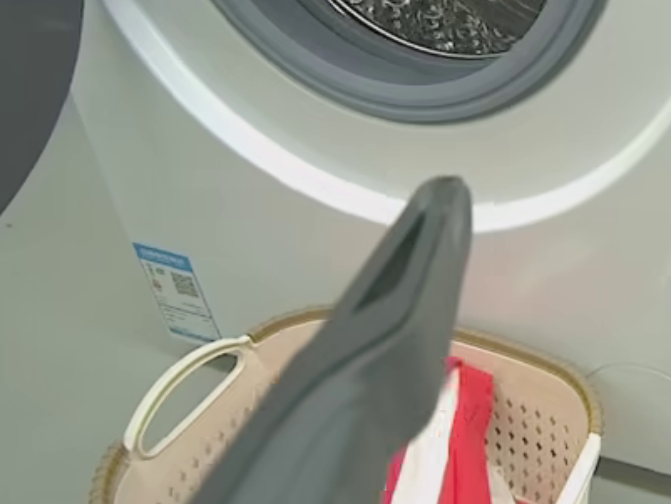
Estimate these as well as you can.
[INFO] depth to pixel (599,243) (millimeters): 512
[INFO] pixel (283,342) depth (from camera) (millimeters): 664
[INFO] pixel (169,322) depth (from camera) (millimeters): 864
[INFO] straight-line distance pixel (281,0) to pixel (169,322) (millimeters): 363
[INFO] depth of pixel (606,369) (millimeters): 576
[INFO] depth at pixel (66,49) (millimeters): 624
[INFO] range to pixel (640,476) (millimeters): 647
